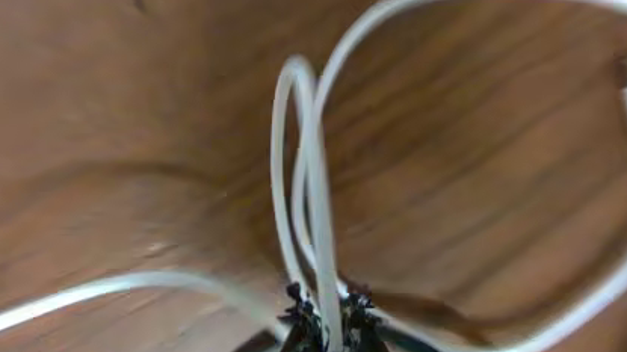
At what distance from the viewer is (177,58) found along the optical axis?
12.6 centimetres

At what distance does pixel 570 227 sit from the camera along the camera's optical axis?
12.7cm

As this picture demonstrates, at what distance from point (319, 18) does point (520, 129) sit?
59 millimetres

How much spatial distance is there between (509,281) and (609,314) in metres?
0.028

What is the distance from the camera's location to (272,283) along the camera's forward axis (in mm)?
128

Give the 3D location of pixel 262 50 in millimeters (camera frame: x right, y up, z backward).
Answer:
(-13, 32, -126)

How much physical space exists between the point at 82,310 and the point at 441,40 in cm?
11.7

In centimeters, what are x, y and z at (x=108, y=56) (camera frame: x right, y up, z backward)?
(-5.3, 3.1, -12.6)

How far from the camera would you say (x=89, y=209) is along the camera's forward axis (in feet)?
0.417

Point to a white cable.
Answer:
[307, 179]

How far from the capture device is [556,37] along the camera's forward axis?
0.126 meters

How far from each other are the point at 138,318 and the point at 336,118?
7.3cm

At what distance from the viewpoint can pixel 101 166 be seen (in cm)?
12.7

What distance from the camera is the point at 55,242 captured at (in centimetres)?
12.8

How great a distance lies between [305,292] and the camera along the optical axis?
4.98 inches
